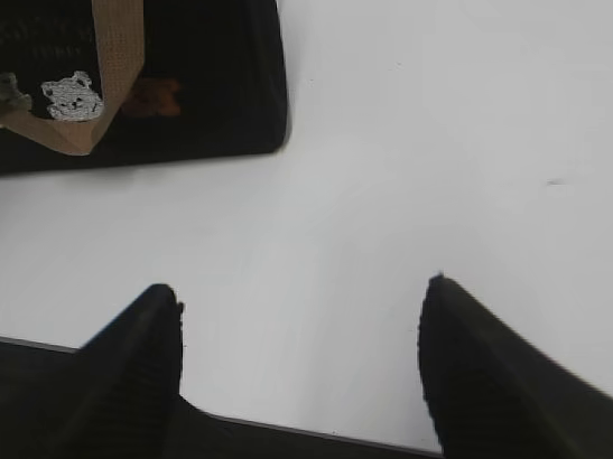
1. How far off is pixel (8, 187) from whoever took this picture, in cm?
40.4 cm
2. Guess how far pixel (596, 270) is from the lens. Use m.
0.333 m
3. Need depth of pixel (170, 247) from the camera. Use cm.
36.8 cm
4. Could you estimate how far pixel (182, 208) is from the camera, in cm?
38.2 cm
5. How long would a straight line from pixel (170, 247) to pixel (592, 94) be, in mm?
314 mm
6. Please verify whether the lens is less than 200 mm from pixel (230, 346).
nope
